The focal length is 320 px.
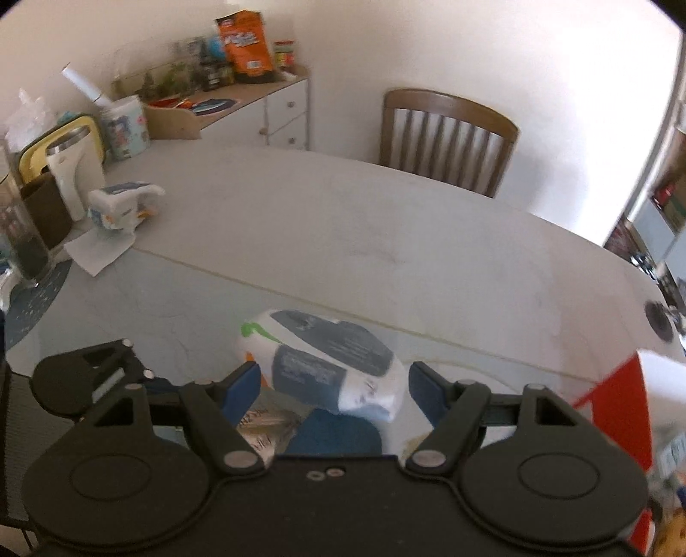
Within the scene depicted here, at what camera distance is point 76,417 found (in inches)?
4.75

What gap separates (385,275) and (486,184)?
34.14 inches

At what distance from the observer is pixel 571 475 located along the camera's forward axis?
4.1 centimetres

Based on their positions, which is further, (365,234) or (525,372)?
(365,234)

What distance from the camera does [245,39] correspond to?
705 millimetres

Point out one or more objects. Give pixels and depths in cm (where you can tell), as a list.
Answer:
- wooden chair [445, 137]: 95.5 cm
- foil packet [269, 428]: 19.6 cm
- white kettle [72, 171]

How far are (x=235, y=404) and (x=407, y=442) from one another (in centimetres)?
16.6

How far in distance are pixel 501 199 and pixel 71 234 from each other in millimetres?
1270

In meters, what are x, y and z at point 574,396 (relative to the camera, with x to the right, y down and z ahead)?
(0.239, 0.104, 0.241)

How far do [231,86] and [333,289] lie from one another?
0.88 m

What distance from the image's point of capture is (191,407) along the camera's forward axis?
0.07 m

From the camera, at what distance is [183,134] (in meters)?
0.57

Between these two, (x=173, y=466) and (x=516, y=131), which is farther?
(x=516, y=131)

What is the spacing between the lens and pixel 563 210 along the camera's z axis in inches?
38.06

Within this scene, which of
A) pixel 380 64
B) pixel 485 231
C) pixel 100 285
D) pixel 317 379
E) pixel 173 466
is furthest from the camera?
pixel 380 64

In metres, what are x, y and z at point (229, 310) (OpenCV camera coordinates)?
(-0.103, 0.017, 0.296)

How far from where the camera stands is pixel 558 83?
66.6 centimetres

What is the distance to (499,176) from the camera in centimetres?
91.6
